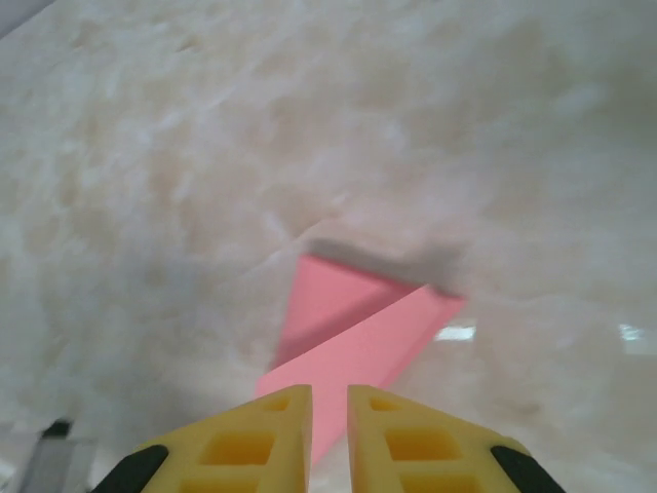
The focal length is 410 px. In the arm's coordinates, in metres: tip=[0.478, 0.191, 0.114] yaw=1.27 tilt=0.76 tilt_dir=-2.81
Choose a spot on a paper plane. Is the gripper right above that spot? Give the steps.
Paper plane: pixel (356, 326)
Going straight down, the gripper lands at: (441, 355)
Gap right in the image ~ -0.042 m
Gap up in the image ~ 0.013 m
Image right, in the arm's axes = (cos(yaw), sin(yaw)) = (cos(1.27), sin(1.27)) = (0.296, 0.955)
Image up, in the arm's axes = (-sin(yaw), cos(yaw)) = (-0.955, 0.296)
Move = gap right * image right + gap up * image up = -0.042 * (0.296, 0.955) + 0.013 * (-0.955, 0.296) = (-0.025, -0.036) m
Target = tip + move = (0.478, 0.191) + (-0.025, -0.036) = (0.453, 0.155) m
Length of the move = sqrt((-0.025)**2 + (-0.036)**2) = 0.044 m
Lined up (within 0.02 m)? 0.044 >= 0.02, so no
